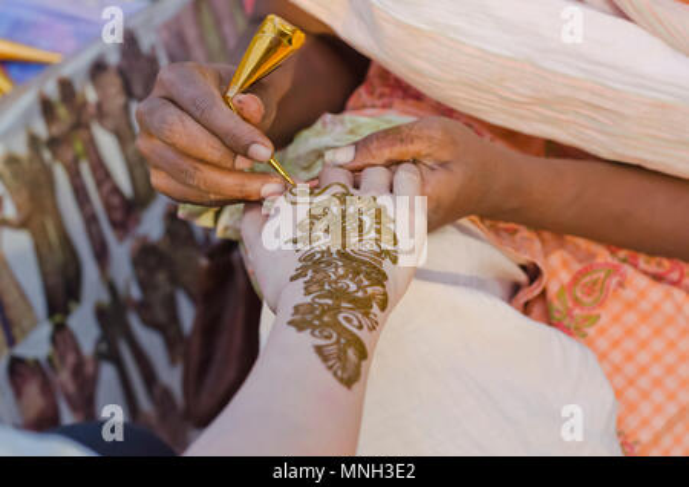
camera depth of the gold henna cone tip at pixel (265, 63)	48 centimetres
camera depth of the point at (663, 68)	50 centimetres
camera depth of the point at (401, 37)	52 centimetres
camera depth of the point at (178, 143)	48 centimetres
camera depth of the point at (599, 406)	49 centimetres
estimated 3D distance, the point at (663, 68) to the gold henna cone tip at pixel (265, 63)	22 centimetres
